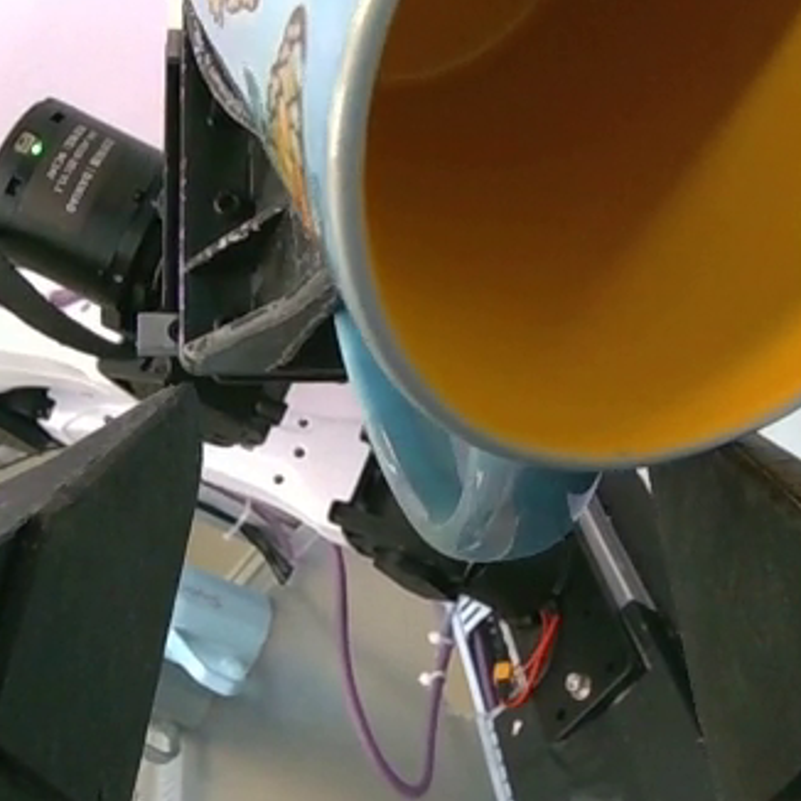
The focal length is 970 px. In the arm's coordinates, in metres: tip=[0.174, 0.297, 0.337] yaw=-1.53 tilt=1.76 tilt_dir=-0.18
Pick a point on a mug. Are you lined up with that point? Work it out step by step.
Mug: at (652, 33)
Where the gripper would land if lowered vertically: (426, 408)
Error right in the image: about 0.060 m
Error up in the image: about 0.031 m
Image right, in the arm's axes = (cos(yaw), sin(yaw)) = (cos(-1.53), sin(-1.53)) = (0.041, -0.999)
Image up, in the arm's axes = (-sin(yaw), cos(yaw)) = (0.999, 0.041)
Move = error right * image right + error up * image up = 0.060 * (0.041, -0.999) + 0.031 * (0.999, 0.041) = (0.033, -0.059) m
Goal = tip + move = (0.174, 0.297) + (0.033, -0.059) = (0.207, 0.238) m
Length of the move = sqrt(0.033^2 + (-0.059)^2) = 0.068 m
Lined up (within 0.02 m)? 0.068 >= 0.02, so no
